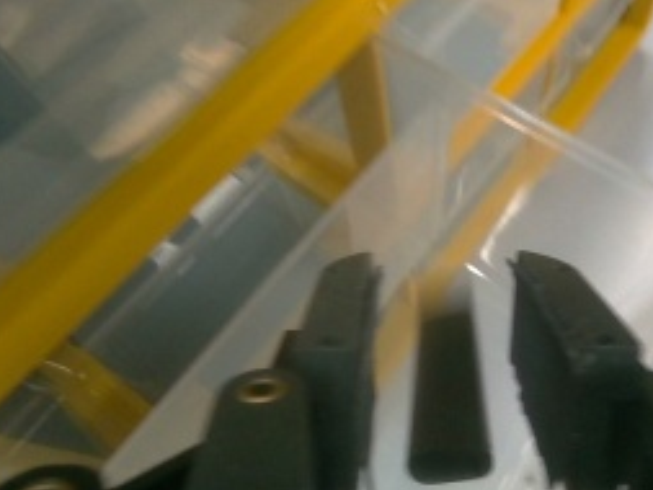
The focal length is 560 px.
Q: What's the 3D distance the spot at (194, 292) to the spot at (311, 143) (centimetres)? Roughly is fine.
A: approximately 15 centimetres
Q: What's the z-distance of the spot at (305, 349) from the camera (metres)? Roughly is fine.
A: approximately 0.08 metres
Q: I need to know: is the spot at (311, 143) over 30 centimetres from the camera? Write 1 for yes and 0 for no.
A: 0
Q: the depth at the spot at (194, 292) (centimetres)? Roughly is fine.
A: approximately 33 centimetres
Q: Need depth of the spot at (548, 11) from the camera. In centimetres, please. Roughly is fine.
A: approximately 23 centimetres
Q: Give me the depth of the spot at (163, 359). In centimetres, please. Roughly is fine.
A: approximately 31 centimetres
